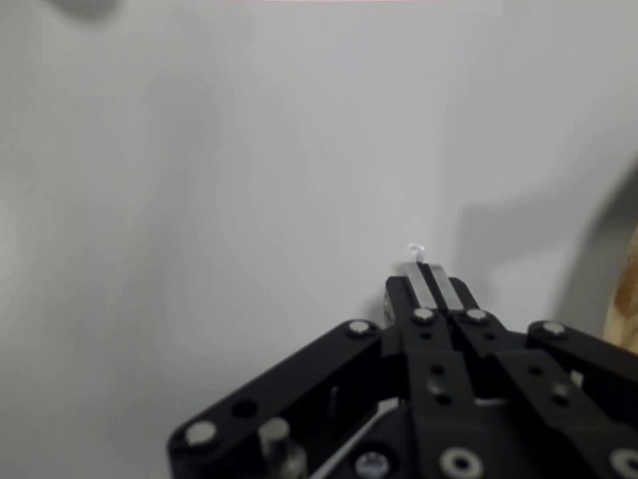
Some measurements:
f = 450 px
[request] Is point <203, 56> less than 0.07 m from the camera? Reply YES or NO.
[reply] NO
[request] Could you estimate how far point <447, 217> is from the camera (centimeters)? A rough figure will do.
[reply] 18 cm
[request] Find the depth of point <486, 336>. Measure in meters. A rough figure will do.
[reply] 0.12 m
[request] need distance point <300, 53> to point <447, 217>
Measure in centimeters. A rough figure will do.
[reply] 8 cm
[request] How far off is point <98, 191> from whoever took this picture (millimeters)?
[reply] 182 mm
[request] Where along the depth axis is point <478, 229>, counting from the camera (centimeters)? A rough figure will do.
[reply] 18 cm
